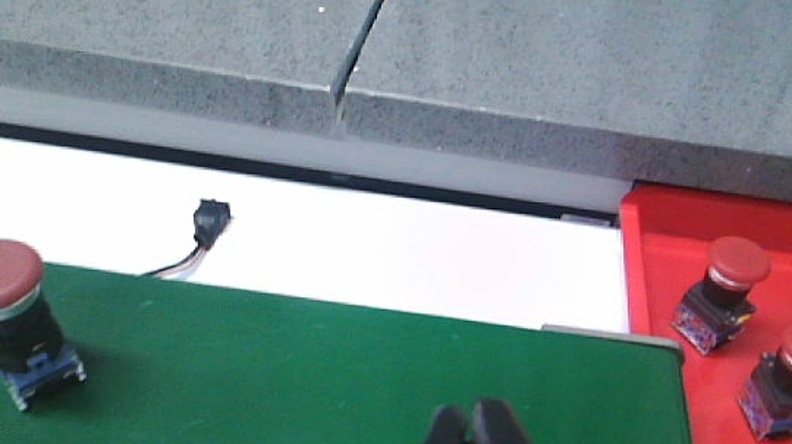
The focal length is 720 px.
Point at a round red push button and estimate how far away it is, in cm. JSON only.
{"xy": [741, 264], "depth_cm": 43.4}
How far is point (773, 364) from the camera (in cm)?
41.6
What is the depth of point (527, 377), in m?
0.37
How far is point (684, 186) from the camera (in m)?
0.53
